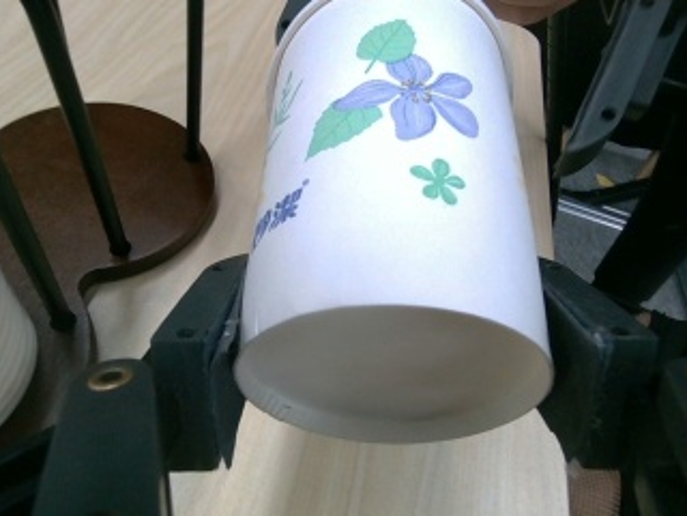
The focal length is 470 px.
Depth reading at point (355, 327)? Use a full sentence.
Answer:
The camera sees point (355, 327) at a depth of 6.0 cm.
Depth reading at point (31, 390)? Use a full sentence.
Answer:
The camera sees point (31, 390) at a depth of 15.6 cm.
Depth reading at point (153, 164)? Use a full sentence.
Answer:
The camera sees point (153, 164) at a depth of 22.6 cm.
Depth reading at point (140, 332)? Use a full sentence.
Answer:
The camera sees point (140, 332) at a depth of 18.7 cm.
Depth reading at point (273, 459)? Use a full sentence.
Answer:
The camera sees point (273, 459) at a depth of 17.0 cm.
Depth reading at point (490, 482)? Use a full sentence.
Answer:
The camera sees point (490, 482) at a depth of 18.2 cm.
